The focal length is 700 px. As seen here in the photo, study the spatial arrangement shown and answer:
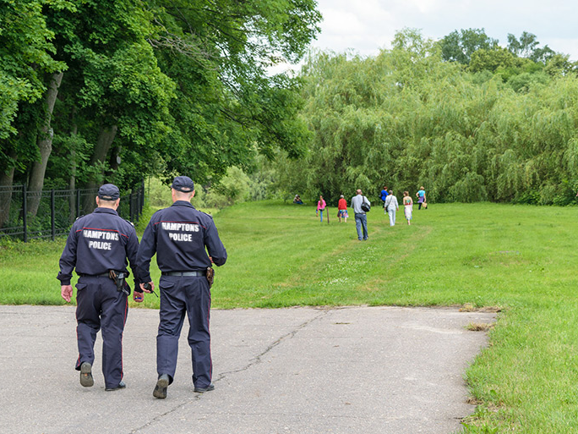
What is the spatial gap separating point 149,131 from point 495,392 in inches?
702

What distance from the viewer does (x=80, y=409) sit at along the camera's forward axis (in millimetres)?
5375

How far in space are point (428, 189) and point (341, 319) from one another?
39.7m

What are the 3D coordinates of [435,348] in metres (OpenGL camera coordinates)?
(1.56, -1.40, -7.40)

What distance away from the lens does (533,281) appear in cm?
1392

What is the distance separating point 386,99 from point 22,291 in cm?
4282

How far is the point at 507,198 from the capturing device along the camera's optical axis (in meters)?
46.5

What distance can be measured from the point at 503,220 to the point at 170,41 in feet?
56.0

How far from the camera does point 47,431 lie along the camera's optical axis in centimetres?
482

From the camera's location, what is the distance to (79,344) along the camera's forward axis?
612 centimetres

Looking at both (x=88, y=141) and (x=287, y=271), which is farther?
(x=88, y=141)

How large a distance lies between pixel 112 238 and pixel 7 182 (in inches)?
686

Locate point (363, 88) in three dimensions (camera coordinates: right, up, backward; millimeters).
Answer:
(5672, 9741, -52858)

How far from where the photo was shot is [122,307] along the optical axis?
6.20 meters

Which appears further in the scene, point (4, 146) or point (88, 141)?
point (88, 141)

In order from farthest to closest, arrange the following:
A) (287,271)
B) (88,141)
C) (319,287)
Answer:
(88,141) > (287,271) > (319,287)

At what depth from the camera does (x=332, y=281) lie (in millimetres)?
14737

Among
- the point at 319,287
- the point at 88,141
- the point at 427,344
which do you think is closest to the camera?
the point at 427,344

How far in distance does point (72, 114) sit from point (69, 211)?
3.51m

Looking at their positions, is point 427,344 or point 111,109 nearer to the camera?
point 427,344

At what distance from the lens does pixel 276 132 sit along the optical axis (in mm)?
29733

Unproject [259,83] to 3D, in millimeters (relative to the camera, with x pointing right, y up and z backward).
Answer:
(-1251, 5569, -29060)

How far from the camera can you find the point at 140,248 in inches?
238
